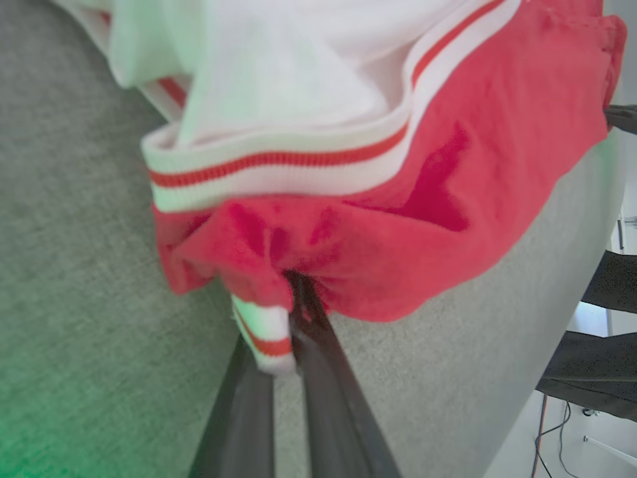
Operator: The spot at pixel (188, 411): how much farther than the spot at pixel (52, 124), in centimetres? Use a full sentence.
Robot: Along the viewing axis, the spot at pixel (188, 411) lies beyond the spot at pixel (52, 124) by 2.1 centimeters.
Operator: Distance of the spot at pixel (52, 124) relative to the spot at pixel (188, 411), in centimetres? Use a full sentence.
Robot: The real-world distance between the spot at pixel (188, 411) and the spot at pixel (52, 124) is approximately 8.2 centimeters.
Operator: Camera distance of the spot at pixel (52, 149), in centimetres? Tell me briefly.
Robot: The depth of the spot at pixel (52, 149) is 6.8 centimeters.
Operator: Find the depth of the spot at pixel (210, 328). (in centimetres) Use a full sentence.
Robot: From the lens, the spot at pixel (210, 328) is about 9.1 centimeters away.
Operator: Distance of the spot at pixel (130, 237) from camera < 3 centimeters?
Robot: No.
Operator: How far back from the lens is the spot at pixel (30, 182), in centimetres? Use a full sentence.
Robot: The spot at pixel (30, 182) has a depth from the camera of 6.6 centimeters.
